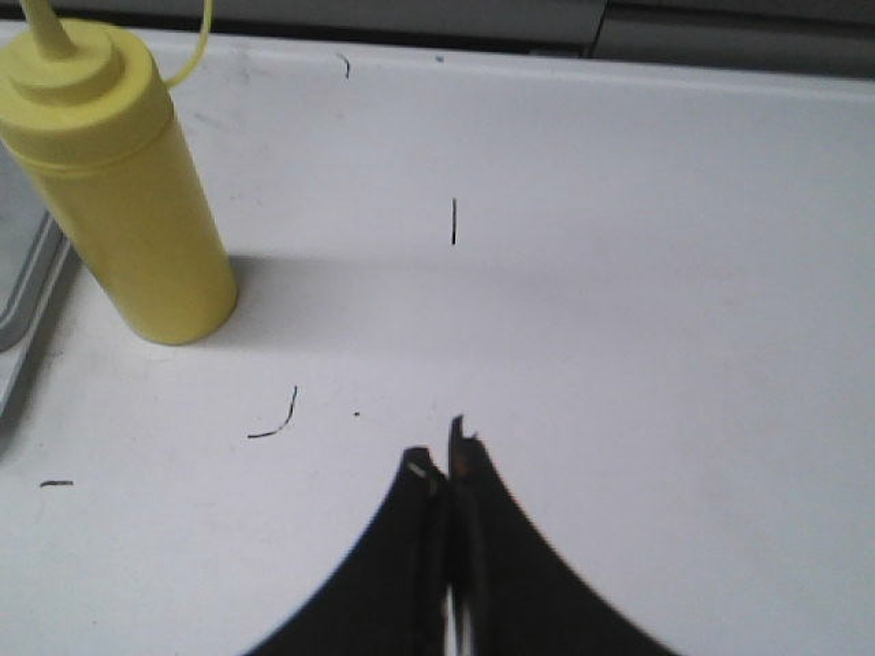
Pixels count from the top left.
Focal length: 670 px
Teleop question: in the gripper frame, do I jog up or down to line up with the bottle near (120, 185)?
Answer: In the tool frame, pointing straight at the bottle near (120, 185) requires the gripper to move up.
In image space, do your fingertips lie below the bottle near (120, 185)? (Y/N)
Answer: Y.
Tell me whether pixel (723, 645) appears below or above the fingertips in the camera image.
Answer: Pixel (723, 645) appears below the fingertips in the camera image.
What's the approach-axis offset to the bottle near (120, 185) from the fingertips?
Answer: Along where the gripper points, the separation between its tips and the bottle near (120, 185) is 16.5 cm.
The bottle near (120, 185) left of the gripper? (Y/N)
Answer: Y.
